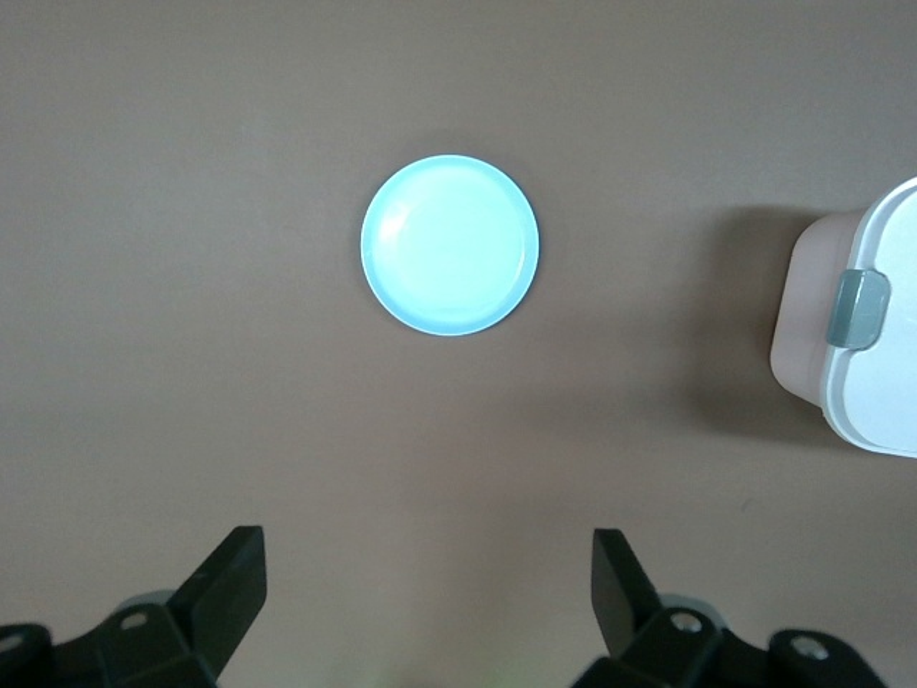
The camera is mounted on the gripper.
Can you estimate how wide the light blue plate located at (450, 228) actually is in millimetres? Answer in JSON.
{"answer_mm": 186}

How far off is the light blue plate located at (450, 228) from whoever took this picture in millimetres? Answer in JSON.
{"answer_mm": 591}

